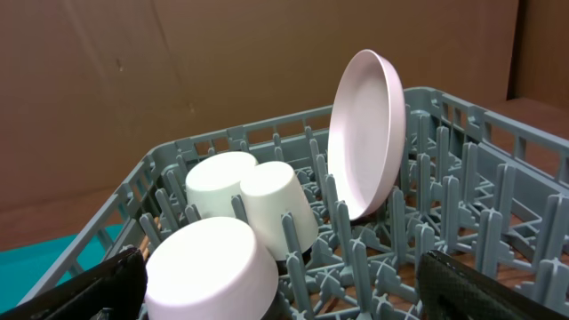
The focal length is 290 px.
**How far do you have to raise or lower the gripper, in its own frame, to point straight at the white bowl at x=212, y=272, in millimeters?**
It's 96 millimeters down.

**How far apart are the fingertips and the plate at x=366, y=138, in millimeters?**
Close to 270 millimeters.

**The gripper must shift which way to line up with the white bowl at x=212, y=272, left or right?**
I'd say left.

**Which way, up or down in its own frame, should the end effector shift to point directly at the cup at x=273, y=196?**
Move the gripper down.

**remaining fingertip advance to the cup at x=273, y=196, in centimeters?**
About 15.8 centimeters along the axis.

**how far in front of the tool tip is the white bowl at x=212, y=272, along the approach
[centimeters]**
Close to 8.9 centimeters.

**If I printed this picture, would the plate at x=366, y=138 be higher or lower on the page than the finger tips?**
The plate at x=366, y=138 is higher in the picture.

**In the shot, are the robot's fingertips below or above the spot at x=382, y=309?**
The robot's fingertips appear above the spot at x=382, y=309 in the shot.

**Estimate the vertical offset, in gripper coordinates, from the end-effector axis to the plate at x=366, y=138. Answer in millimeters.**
It's 48 millimeters down in the gripper's frame.

